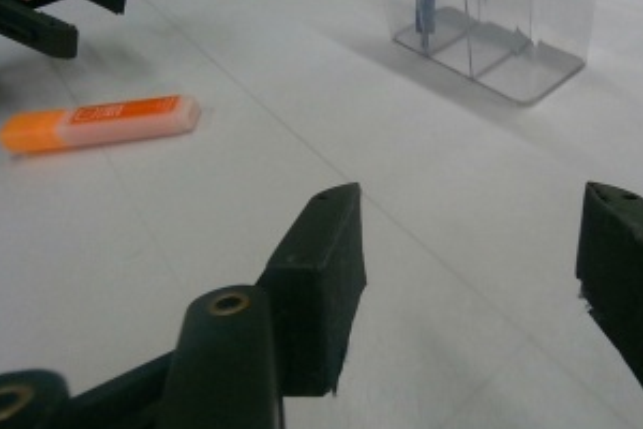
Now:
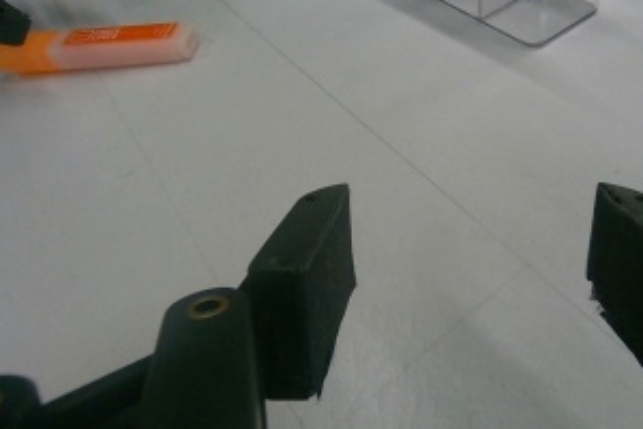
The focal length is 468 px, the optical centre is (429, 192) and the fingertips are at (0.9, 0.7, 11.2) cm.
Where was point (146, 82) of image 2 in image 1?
[150, 156]
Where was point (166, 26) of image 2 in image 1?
[167, 100]
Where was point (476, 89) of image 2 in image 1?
[471, 151]
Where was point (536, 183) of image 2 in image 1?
[533, 248]
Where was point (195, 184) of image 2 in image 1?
[200, 262]
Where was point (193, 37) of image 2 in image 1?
[195, 108]
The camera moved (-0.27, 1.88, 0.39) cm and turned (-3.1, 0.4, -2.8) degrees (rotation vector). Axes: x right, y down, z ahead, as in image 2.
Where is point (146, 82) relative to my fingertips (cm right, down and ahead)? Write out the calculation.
Same point in image 1: (150, 156)
Lens distortion: small
Corrected for the turn = (150, 156) rotated by (3.1, -0.4, 2.8) degrees = (146, 116)
Shift in y = 116 - 82 = 34 px
Pixels from centre = 116 - 192 = -76 px
Depth = (focal length * move down - pixels from centre * move ahead) / shift = (468 * 1.88 - (-76) * 0.39) / 34 = (879.84 - (-29.64)) / 34 = 909.48 / 34 = 26.7 cm
Right of the camera: about -16.3 cm
Down from the camera: about -6.4 cm
From the fingertips = (right, down, depth) - fingertips = (-16.3, -6.4, 26.7) - (0.9, 0.7, 11.2) = (-17.2, -7.1, 15.5) cm
Is that point where the fingertips would close? no
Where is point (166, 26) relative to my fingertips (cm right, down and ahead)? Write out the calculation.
Same point in image 1: (167, 100)
Lens distortion: small
Corrected for the turn = (167, 100) rotated by (3.1, -0.4, 2.8) degrees = (165, 60)
Shift in y = 60 - 26 = 34 px
Pixels from centre = 60 - 192 = -132 px
Depth = (focal length * move down - pixels from centre * move ahead) / shift = (468 * 1.88 - (-132) * 0.39) / 34 = (879.84 - (-51.48)) / 34 = 931.32 / 34 = 27.4 cm
Right of the camera: about -15.6 cm
Down from the camera: about -9.8 cm
From the fingertips = (right, down, depth) - fingertips = (-15.6, -9.8, 27.4) - (0.9, 0.7, 11.2) = (-16.5, -10.5, 16.2) cm
Is that point where the fingertips would close? no
